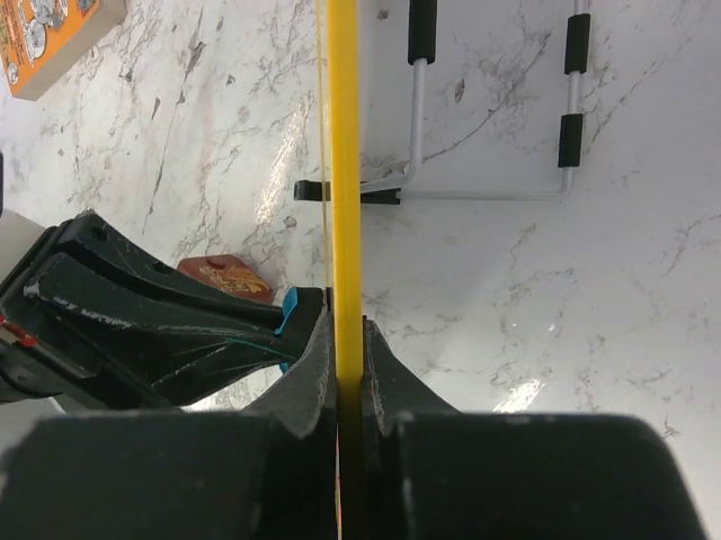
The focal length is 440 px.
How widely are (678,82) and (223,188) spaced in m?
0.31

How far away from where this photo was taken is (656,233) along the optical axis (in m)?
0.22

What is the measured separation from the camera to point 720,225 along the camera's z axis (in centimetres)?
20.6

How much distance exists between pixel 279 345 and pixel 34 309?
109mm

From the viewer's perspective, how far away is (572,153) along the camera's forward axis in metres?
0.23

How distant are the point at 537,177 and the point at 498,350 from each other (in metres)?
0.10

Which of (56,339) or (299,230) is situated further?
(299,230)

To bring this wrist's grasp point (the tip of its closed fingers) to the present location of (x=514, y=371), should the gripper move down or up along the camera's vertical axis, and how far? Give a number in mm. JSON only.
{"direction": "down", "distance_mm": 39}

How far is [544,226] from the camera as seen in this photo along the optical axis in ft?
0.80

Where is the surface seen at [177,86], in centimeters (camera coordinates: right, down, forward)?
(-15.9, -16.3, 38.5)

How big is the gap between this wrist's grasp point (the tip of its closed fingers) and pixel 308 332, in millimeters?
88

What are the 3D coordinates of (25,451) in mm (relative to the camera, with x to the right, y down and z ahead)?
(-26, 14, 33)

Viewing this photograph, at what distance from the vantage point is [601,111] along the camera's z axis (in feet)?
0.74

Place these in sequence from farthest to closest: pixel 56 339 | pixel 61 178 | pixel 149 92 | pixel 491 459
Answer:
1. pixel 61 178
2. pixel 149 92
3. pixel 56 339
4. pixel 491 459

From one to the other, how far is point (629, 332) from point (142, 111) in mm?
433

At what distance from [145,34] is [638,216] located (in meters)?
0.43

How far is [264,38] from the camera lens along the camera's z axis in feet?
1.08

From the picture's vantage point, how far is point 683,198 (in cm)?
21.2

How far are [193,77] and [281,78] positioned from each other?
0.10 m

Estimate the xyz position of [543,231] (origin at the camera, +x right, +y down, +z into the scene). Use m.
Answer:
(0.104, -0.022, 0.245)

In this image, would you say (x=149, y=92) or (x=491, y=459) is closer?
(x=491, y=459)

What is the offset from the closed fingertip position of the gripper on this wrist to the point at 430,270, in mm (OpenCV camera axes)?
(48, -21, 133)

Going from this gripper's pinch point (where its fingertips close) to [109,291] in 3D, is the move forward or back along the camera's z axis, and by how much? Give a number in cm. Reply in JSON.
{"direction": "forward", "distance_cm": 5.1}

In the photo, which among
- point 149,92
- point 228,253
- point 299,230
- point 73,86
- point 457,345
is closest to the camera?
point 457,345

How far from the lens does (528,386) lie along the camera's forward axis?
0.847 feet

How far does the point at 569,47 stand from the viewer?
22.8 cm
